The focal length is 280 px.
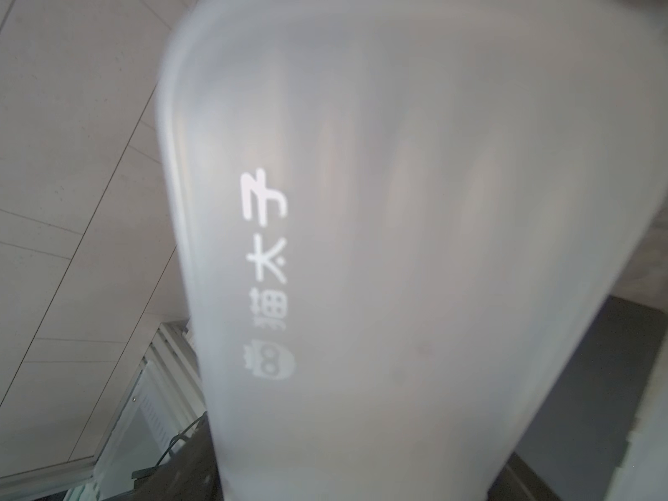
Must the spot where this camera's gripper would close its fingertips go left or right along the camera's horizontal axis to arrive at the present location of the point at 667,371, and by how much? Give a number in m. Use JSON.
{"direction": "right", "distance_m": 0.243}

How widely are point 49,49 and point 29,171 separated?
137 millimetres

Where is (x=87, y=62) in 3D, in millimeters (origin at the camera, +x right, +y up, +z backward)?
(-306, 218, -373)

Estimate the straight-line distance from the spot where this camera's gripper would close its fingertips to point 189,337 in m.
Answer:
0.509

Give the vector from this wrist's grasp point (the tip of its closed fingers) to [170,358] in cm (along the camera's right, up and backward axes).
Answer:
(-30.2, -13.0, -42.4)

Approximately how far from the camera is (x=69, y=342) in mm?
464

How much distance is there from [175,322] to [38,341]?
18.8 centimetres

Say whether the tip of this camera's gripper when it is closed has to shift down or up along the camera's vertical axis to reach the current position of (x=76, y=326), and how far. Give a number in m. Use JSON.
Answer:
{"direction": "down", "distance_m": 0.059}

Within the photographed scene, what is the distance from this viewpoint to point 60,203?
400mm

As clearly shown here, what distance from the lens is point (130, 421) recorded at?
52.7cm

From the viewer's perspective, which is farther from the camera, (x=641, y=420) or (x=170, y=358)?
(x=170, y=358)

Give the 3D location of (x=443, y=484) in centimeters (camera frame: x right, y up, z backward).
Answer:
(2.3, -4.6, -5.6)

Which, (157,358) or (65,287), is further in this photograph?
(157,358)

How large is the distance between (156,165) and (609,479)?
0.625 m

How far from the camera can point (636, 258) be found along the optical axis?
221 mm

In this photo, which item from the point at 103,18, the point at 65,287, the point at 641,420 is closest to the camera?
the point at 641,420

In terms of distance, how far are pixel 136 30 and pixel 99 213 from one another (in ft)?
0.791

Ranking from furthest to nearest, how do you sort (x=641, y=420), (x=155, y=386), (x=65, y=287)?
(x=155, y=386) > (x=65, y=287) > (x=641, y=420)

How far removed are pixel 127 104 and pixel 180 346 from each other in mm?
368

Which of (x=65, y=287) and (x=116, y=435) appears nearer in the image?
(x=65, y=287)

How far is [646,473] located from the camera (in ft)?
0.612

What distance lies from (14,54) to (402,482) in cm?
52.0

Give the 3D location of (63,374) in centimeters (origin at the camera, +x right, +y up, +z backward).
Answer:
(-44.9, -19.3, -47.5)

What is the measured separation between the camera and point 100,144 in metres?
0.407

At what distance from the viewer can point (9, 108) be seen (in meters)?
0.343

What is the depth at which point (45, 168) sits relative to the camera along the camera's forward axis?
379 mm

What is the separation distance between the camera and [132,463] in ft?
1.617
